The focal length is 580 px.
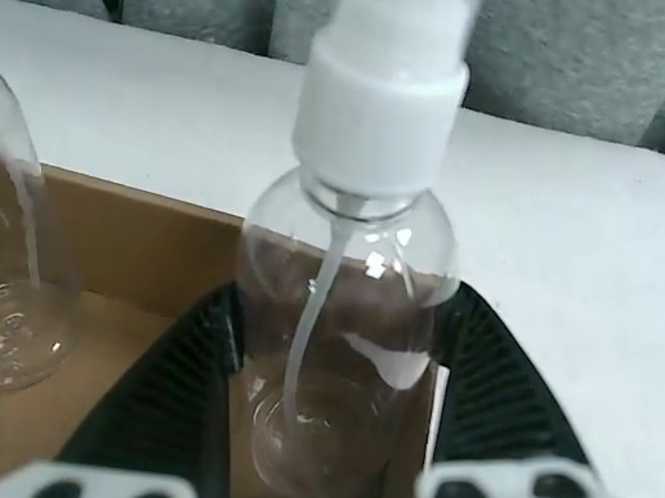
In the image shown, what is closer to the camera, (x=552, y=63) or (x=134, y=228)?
(x=134, y=228)

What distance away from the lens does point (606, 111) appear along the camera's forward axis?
31.9 centimetres

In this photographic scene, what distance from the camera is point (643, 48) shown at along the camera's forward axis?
0.29m

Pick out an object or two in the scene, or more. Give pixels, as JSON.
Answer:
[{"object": "capped spray bottle", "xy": [351, 241]}]

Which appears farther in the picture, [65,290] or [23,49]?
[23,49]

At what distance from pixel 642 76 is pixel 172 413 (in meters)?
0.31

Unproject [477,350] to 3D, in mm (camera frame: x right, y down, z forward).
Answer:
(28, 19, 111)

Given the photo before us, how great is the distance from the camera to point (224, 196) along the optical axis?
0.856 feet

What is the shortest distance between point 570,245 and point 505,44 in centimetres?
11.6

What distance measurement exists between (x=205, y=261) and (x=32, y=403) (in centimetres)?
6.7

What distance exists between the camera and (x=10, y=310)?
0.629 ft

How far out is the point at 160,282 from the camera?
0.657ft

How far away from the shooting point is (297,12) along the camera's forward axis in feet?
1.05

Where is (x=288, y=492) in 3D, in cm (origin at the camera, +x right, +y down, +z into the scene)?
(-1.3, 7.0, 17.1)

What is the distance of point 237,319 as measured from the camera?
13.1cm

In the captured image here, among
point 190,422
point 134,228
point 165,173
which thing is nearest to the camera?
point 190,422

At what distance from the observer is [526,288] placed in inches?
9.51

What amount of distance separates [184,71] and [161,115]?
4.5 centimetres
